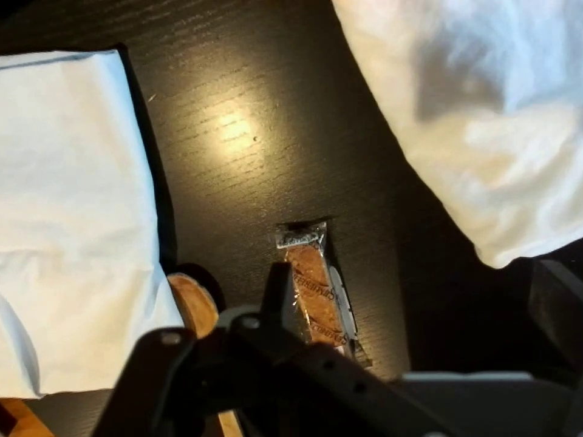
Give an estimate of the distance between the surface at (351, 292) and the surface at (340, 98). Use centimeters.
15.0 centimeters
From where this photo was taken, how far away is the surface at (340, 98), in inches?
11.2 inches
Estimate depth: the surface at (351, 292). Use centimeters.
34.6 centimeters
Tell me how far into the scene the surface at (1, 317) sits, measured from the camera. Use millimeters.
371 millimeters
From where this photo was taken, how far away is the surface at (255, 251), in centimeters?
34.7 centimeters
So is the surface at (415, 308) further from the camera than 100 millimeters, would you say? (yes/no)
yes
